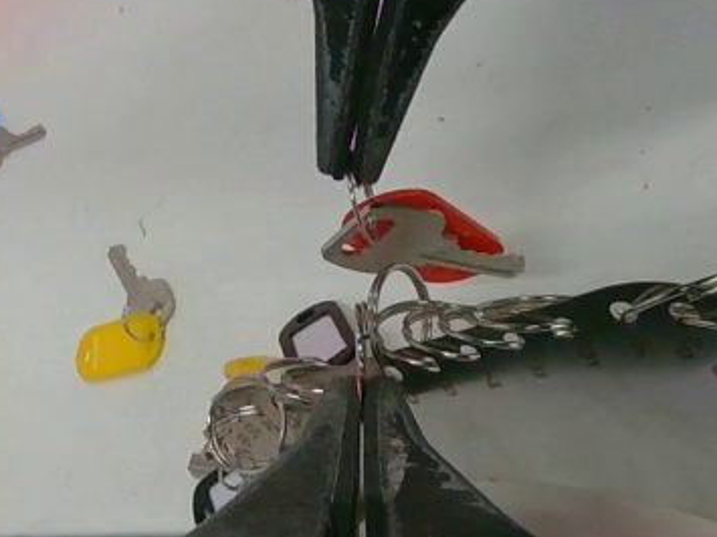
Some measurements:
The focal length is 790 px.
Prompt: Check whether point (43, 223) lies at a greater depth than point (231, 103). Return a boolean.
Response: true

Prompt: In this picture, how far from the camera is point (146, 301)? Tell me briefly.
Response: The z-distance from the camera to point (146, 301) is 30.1 cm.

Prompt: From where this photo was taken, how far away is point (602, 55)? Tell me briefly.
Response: The z-distance from the camera to point (602, 55) is 22.6 cm.

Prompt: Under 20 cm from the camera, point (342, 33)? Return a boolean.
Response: true

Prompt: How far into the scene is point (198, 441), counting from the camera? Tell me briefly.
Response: The camera sees point (198, 441) at a depth of 26.7 cm.

